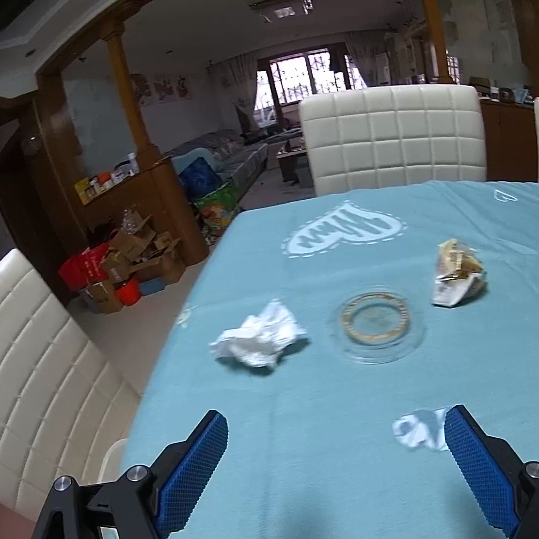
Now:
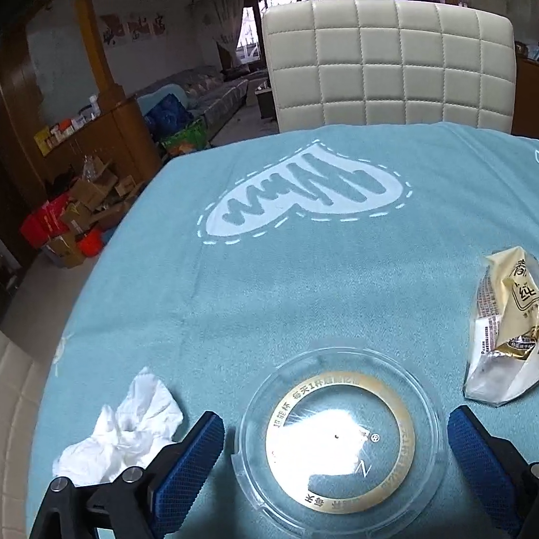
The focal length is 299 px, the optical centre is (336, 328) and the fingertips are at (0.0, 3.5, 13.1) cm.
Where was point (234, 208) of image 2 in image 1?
[303, 240]
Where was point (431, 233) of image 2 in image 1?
[418, 245]
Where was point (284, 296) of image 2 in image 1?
[342, 275]
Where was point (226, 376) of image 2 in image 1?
[317, 307]
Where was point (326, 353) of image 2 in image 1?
[366, 294]
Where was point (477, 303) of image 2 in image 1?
[437, 268]
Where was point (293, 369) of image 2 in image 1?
[351, 300]
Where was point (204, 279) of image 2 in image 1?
[295, 272]
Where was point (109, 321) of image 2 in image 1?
[228, 296]
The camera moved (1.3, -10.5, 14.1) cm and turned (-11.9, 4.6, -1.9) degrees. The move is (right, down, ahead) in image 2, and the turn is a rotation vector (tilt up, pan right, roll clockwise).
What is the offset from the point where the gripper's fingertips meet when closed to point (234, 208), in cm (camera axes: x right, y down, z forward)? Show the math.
In image 1: (303, 240)
Lens distortion: too large to triangulate
Estimated depth ≈ 21.6 cm
Right of the camera ≈ -8.2 cm
Down from the camera ≈ -9.6 cm
From the fingertips = (right, down, depth) - fingertips = (-8.2, -9.6, 21.6) - (0.0, 3.5, 13.1) = (-8.2, -13.1, 8.5) cm
Between the fingers? no
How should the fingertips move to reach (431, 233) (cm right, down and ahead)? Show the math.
In image 1: (418, 245)
Lens distortion: small
With the camera's turn undone = (418, 245) rotated by (11.9, -4.6, 1.9) degrees = (402, 178)
Shift in y = 178 - 233 = -55 px
Pixels from centre = 178 - 328 = -150 px
Depth = (focal length · move down - pixels from centre · move ahead) / shift = (299 · (-10.5) - (-150) · 14.1) / (-55) = (-3139.5 - (-2115)) / (-55) = -1024.5 / (-55) = 18.6 cm
Right of the camera ≈ 6.3 cm
Down from the camera ≈ -6.3 cm
From the fingertips = (right, down, depth) - fingertips = (6.3, -6.3, 18.6) - (0.0, 3.5, 13.1) = (6.3, -9.8, 5.5) cm
Between the fingers? no
